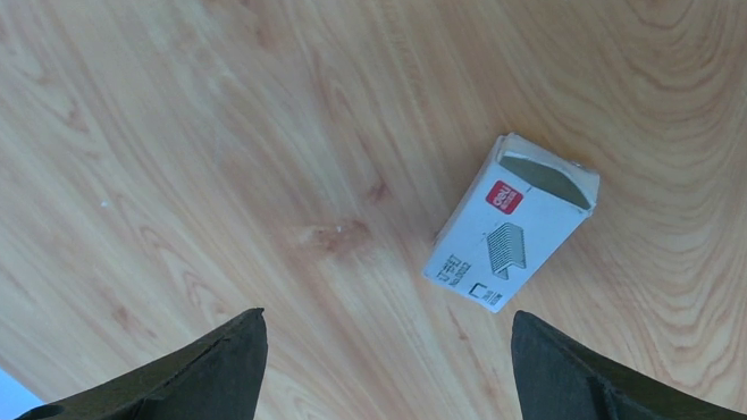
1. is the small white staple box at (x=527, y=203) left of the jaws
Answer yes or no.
no
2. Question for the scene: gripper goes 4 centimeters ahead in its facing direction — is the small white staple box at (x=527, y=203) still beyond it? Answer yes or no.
no
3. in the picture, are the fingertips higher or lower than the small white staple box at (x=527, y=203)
lower
